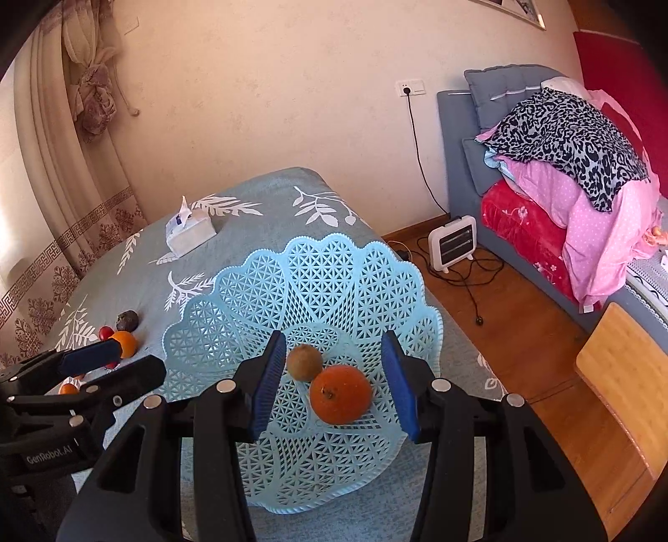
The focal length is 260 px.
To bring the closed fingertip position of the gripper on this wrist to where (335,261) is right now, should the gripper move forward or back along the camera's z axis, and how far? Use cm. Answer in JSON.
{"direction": "forward", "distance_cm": 9.3}

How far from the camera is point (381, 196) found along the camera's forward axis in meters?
1.383

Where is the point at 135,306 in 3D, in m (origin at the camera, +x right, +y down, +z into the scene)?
(-0.328, 0.055, 0.336)

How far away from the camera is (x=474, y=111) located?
3.498 feet

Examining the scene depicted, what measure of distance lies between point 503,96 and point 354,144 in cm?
92.6

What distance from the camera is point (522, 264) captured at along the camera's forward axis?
3.334 feet

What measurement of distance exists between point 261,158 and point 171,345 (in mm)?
1121

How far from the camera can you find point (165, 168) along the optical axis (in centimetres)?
97.8

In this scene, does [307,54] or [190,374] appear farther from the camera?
[307,54]

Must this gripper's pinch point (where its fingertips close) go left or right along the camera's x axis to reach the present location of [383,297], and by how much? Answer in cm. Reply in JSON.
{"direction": "right", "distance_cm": 3.8}

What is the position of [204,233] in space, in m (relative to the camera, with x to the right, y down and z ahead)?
(-0.234, -0.075, 0.430)

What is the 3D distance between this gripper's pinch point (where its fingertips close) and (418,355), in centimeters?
5.0

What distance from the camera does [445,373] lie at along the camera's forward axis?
0.529 ft

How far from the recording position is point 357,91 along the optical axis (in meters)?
1.037

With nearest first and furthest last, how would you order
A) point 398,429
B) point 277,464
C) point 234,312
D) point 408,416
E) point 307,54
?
1. point 408,416
2. point 398,429
3. point 277,464
4. point 234,312
5. point 307,54

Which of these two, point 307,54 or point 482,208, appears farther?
point 482,208

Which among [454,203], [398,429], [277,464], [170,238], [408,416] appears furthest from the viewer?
[454,203]

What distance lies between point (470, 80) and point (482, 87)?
0.252 feet

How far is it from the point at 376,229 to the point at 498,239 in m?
0.708

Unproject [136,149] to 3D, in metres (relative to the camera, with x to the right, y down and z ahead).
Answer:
(-0.947, -0.605, 0.872)

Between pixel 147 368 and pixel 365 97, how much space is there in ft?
4.488

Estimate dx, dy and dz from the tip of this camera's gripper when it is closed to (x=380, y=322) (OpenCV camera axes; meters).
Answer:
(0.036, -0.001, 0.055)

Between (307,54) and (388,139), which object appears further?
(388,139)

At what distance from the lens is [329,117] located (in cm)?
108.2

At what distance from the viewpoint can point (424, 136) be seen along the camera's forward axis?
4.073 ft

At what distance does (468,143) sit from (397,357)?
55.86 inches

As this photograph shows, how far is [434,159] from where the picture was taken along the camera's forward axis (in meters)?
1.331
